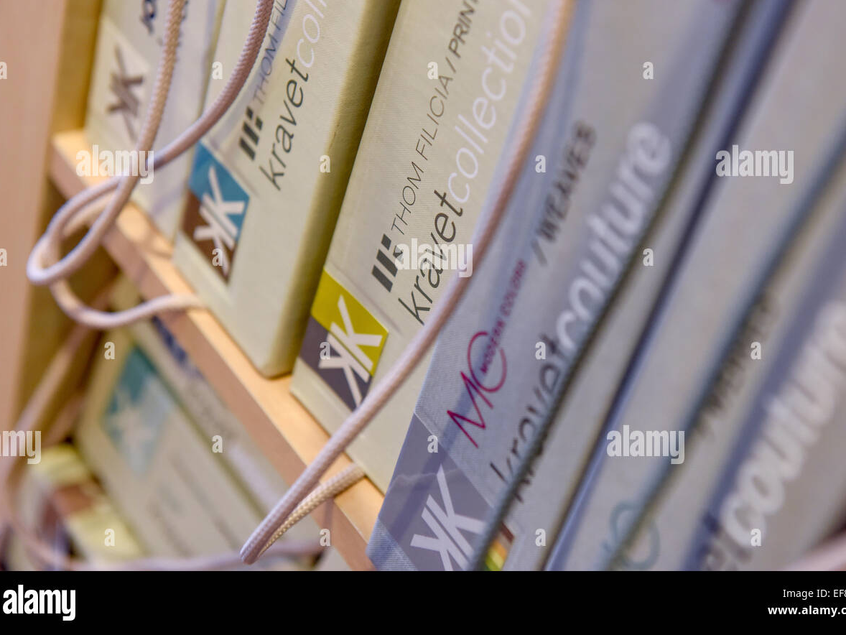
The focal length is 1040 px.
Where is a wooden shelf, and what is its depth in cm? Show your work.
Pixel: (228, 362)
Edge pixels: (52, 142), (369, 564)
Size in the image = sqrt((369 - 52)^2 + (564 - 142)^2) = 528 px
Actual size: about 24.0 cm
Distance = focal length * actual size / size in the image = 1040 * 24.0 / 528 = 47.3 cm
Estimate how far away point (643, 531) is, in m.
0.352
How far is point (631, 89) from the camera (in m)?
0.335
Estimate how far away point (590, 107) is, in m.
0.343
